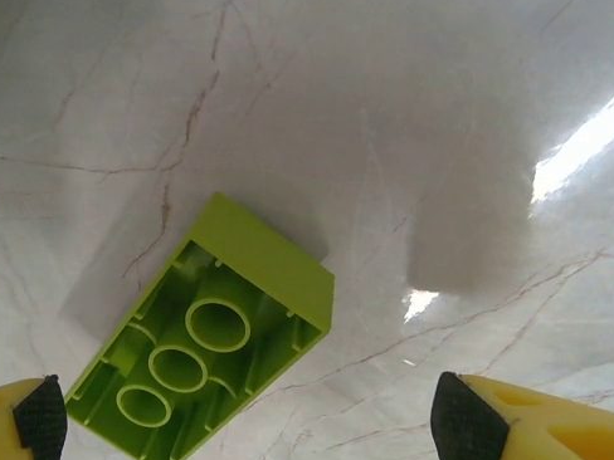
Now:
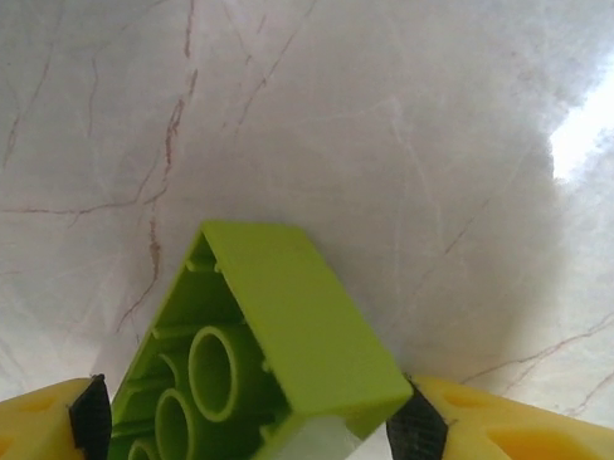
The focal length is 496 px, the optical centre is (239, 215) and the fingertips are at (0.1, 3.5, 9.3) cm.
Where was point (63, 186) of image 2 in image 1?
[99, 150]
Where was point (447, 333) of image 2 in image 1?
[386, 300]
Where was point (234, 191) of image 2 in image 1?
[234, 168]
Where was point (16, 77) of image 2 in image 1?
[76, 59]
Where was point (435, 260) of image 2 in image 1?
[383, 239]
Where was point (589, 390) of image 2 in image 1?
[493, 356]
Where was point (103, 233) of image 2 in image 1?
[125, 191]
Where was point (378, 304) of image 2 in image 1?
[336, 271]
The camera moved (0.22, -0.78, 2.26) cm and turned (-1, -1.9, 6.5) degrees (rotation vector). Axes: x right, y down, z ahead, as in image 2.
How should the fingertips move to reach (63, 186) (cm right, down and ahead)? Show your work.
In image 1: (99, 150)
Lens distortion: small
Corrected for the turn = (99, 150) rotated by (1, 1.9, -6.5) degrees = (109, 157)
Shift in x = 109 - 63 = 46 px
Pixels from centre = 109 - 239 = -130 px
Depth = (focal length * move right - pixels from centre * move ahead) / shift = (496 * 0.22 - (-130) * 2.26) / 46 = (109.12 - (-293.8)) / 46 = 402.92 / 46 = 8.8 cm
Right of the camera = (x - centre x) * depth / focal length = (63 - 239) * 8.8 / 496 = -3.1 cm
Down from the camera = (y - centre y) * depth / focal length = (186 - 215) * 8.8 / 496 = -0.5 cm
From the fingertips = (right, down, depth) - fingertips = (-3.1, -0.5, 8.8) - (0.1, 3.5, 9.3) = (-3.2, -4.0, -0.5) cm
Between the fingers? no
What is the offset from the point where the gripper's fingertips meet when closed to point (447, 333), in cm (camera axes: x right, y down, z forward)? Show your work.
In image 1: (386, 300)
Lens distortion: small
Corrected for the turn = (386, 300) rotated by (1, 1.9, -6.5) degrees = (412, 274)
Shift in y = 274 - 333 = -59 px
Pixels from centre = 274 - 215 = 59 px
Depth = (focal length * move down - pixels from centre * move ahead) / shift = (496 * (-0.78) - 59 * 2.26) / (-59) = (-386.88 - 133.34) / (-59) = -520.22 / (-59) = 8.8 cm
Right of the camera = (x - centre x) * depth / focal length = (447 - 239) * 8.8 / 496 = 3.7 cm
Down from the camera = (y - centre y) * depth / focal length = (333 - 215) * 8.8 / 496 = 2.1 cm
From the fingertips = (right, down, depth) - fingertips = (3.7, 2.1, 8.8) - (0.1, 3.5, 9.3) = (3.6, -1.4, -0.5) cm
Between the fingers? maybe
